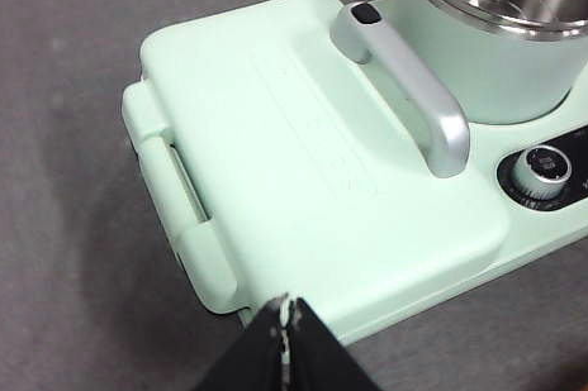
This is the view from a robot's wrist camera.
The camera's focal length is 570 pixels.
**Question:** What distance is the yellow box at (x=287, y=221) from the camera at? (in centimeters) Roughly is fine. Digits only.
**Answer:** Not in frame.

**Question:** Which side would I find the closed grill plate at (x=314, y=147) on relative to my fingers, left or right?
**Answer:** right

